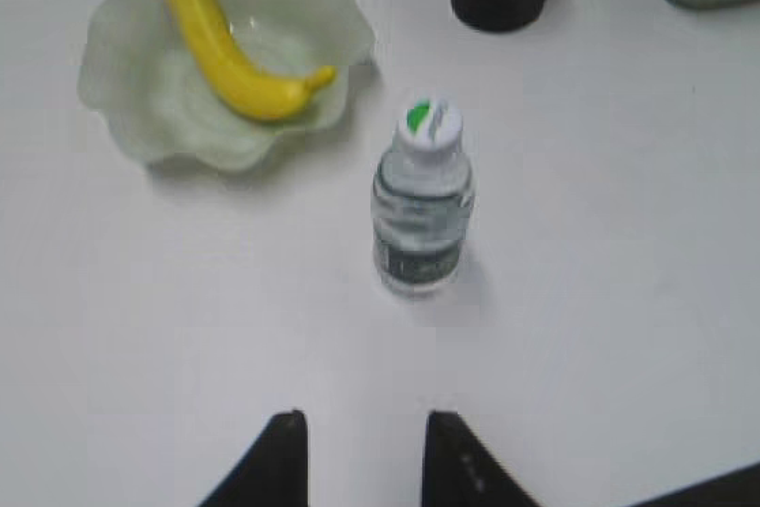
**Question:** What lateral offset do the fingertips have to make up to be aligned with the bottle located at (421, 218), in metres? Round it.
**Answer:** 0.03 metres to the right

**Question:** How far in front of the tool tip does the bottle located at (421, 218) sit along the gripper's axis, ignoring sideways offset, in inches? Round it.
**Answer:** 10 inches

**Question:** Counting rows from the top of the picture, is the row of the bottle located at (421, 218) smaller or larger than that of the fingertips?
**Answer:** smaller

